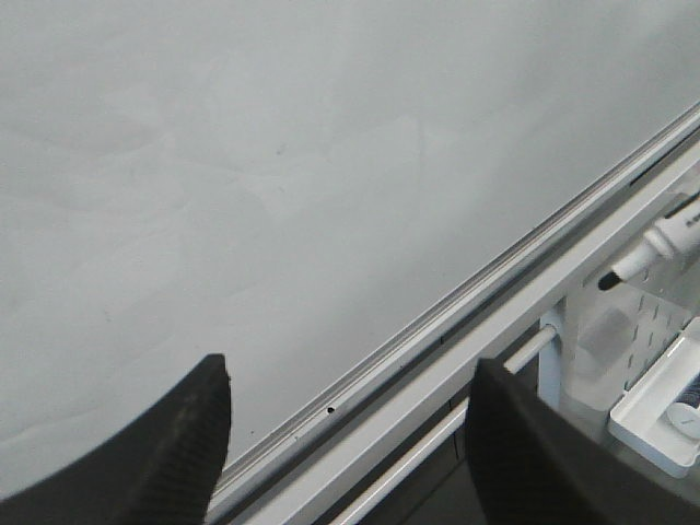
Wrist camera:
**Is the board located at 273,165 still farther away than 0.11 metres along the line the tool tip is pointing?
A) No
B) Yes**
A

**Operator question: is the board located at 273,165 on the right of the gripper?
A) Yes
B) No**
B

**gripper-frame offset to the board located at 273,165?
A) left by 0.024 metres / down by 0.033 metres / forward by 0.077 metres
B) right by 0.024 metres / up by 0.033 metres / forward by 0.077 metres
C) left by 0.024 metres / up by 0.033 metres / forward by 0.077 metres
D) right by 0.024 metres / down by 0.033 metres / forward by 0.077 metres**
C

